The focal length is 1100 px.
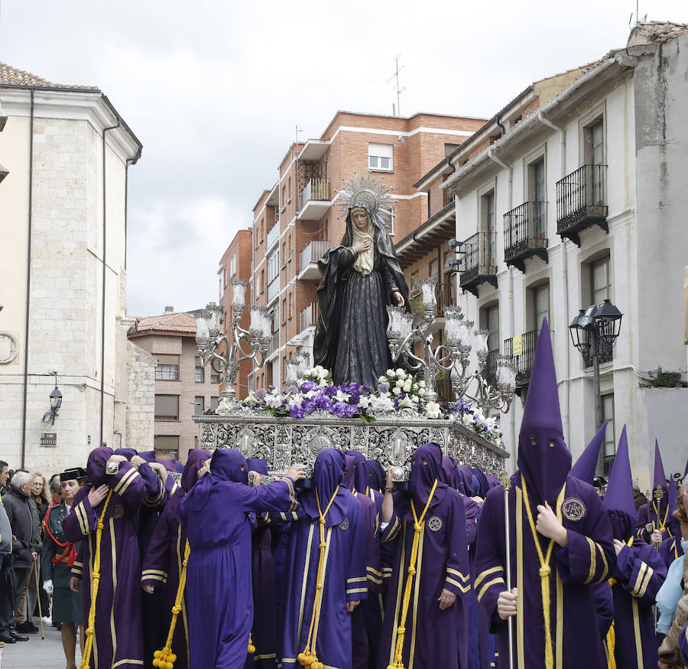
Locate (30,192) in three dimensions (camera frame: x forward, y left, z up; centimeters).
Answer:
(2945, 844, 381)

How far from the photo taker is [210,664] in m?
7.05

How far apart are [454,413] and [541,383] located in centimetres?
669

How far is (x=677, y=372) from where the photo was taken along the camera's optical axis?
22.1 metres

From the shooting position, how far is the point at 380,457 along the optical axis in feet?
36.4

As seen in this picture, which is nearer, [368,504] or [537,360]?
[537,360]

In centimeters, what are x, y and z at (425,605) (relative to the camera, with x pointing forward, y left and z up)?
(693, -51, -171)

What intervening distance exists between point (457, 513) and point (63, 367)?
23.7 metres

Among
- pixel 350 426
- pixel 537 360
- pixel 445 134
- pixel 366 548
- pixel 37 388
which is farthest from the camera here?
pixel 445 134

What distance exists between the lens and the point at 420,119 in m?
43.2

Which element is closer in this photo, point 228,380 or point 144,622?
point 144,622

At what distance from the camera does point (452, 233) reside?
34.5 metres

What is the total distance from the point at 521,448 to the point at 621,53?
64.6 ft

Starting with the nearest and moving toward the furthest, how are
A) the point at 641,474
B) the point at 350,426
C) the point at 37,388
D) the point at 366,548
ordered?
the point at 366,548 → the point at 350,426 → the point at 641,474 → the point at 37,388

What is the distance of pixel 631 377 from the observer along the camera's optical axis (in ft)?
74.2

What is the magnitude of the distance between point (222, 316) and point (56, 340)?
715 inches

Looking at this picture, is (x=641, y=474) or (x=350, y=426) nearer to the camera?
(x=350, y=426)

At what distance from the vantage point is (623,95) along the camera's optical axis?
23531mm

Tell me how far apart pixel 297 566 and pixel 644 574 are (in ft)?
7.86

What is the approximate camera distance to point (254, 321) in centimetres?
1216

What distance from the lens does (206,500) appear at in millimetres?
7105

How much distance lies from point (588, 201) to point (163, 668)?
18.8 meters

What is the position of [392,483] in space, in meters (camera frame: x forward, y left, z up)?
(7.23, -0.32, -0.98)
